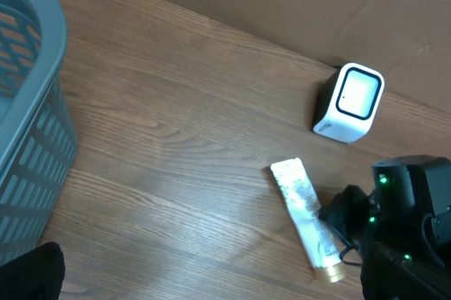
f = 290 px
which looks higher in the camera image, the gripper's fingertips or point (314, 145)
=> point (314, 145)
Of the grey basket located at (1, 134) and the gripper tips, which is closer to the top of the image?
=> the grey basket located at (1, 134)
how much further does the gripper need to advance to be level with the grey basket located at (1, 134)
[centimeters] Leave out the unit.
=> 11.1
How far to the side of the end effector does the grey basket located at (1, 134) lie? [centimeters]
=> left: 14.3
